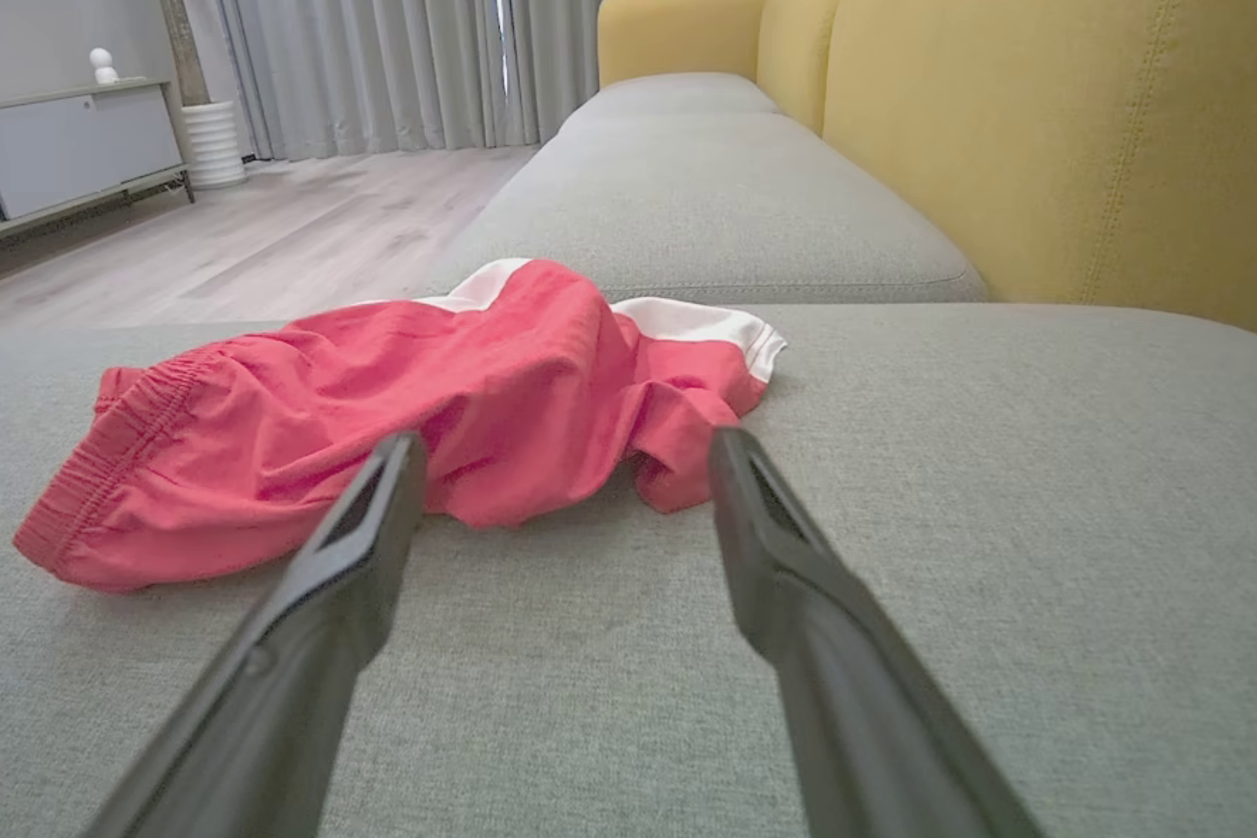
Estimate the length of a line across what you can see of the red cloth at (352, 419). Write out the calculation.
Real size ≈ 29.8 cm
Edges: (66, 461), (773, 359)
Apparent size = √((773 - 66)² + (461 - 359)²) = 714 px
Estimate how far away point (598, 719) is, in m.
0.202
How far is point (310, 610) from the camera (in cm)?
7.3
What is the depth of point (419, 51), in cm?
351.6
